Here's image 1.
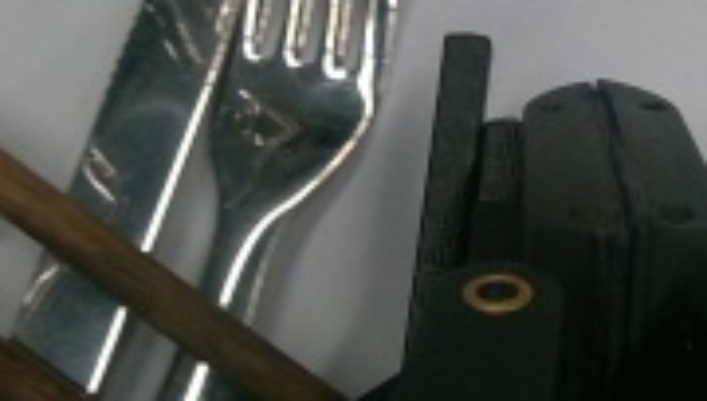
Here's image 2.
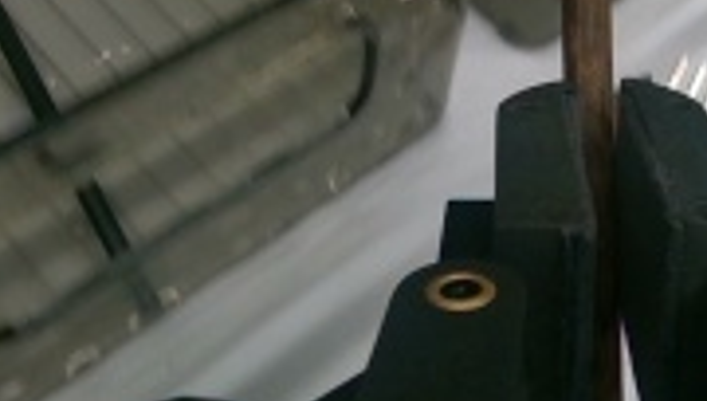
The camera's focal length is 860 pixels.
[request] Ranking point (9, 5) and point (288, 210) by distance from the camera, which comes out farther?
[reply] Point (9, 5) sits farther back.
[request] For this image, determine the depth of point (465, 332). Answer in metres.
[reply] Approximately 0.065 m.
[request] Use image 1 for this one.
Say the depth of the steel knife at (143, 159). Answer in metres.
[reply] Roughly 0.127 m.
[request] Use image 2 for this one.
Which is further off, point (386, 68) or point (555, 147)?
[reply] Point (386, 68) is further away.
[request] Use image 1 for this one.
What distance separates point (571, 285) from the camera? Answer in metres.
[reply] Maybe 0.074 m.
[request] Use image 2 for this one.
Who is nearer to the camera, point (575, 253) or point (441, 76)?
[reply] I'd say point (575, 253).
